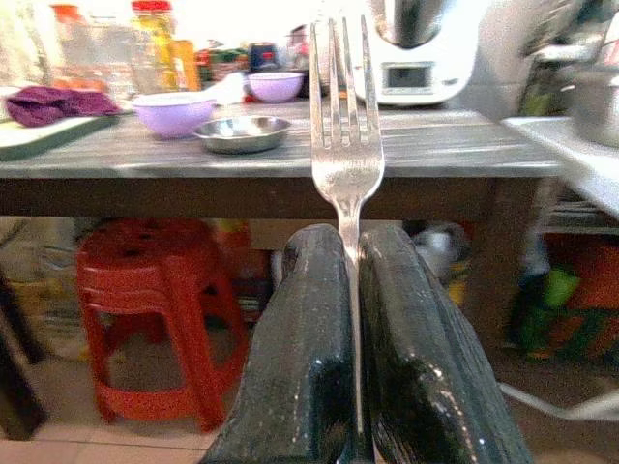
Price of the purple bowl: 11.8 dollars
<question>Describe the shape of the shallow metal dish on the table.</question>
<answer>It is round with a wide, flared rim.</answer>
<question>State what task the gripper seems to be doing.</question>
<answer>Holding up a utensil in a kitchen</answer>
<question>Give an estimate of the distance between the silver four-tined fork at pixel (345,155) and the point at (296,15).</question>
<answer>107.3 cm.</answer>
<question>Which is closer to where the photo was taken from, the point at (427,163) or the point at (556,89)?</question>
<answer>The point at (427,163).</answer>
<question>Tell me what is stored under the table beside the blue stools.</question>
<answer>The stools are red, not blue.</answer>
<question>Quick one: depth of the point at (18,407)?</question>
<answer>92.3 cm.</answer>
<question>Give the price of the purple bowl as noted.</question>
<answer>11.8 dollars</answer>
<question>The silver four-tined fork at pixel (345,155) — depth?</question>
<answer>12.5 cm.</answer>
